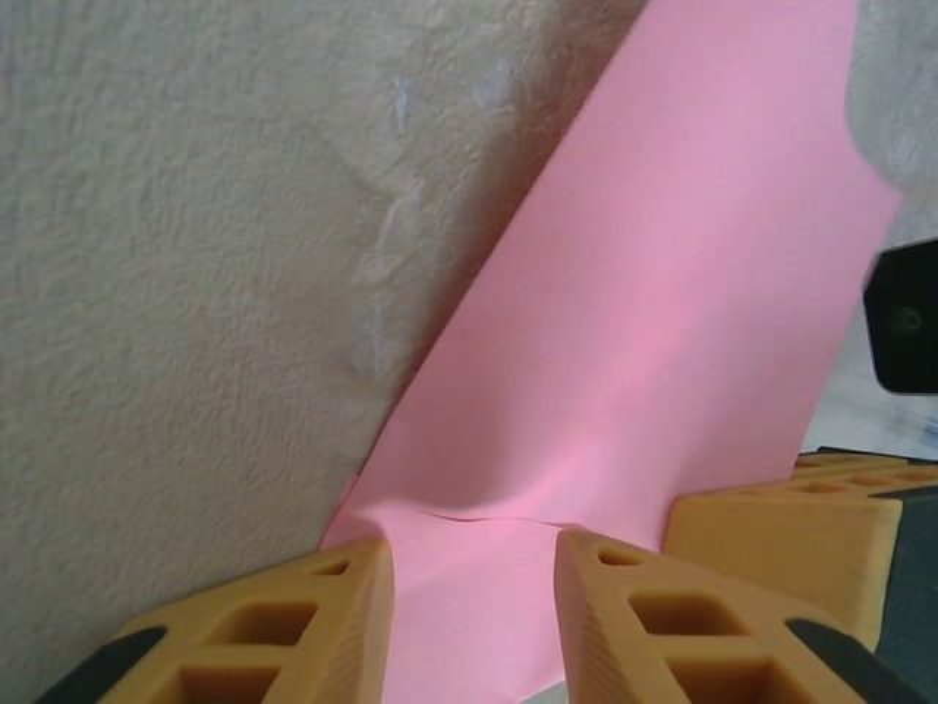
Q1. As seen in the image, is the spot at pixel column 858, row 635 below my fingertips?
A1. yes

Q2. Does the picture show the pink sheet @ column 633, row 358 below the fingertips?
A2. no

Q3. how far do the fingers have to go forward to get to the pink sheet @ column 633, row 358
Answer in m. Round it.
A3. 0.04 m

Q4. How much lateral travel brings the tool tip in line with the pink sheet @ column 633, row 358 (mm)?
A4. right 34 mm

